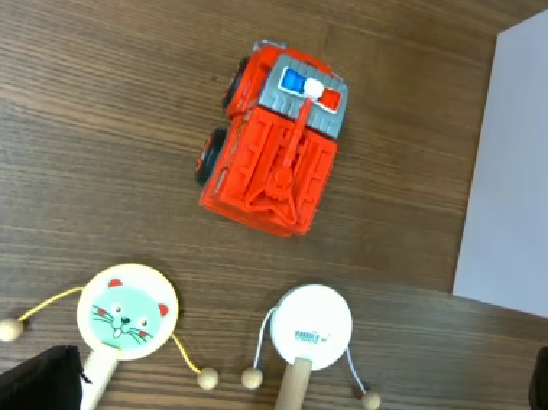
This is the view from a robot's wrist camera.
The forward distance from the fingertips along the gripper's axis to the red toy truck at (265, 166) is 12 cm.
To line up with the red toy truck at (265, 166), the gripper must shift left.
